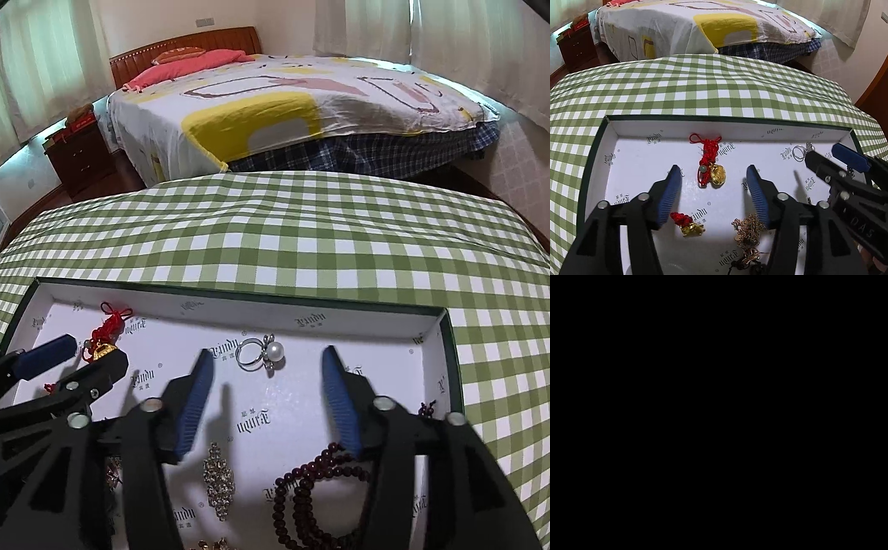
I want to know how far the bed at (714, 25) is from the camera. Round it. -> 0.25 m
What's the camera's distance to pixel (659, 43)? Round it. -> 0.33 m
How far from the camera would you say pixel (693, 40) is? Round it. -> 0.26 m
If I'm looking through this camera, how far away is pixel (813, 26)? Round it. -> 0.88 m
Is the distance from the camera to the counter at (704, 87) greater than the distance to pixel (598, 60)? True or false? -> False
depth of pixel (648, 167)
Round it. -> 0.13 m
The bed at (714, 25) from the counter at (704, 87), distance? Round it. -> 0.19 m
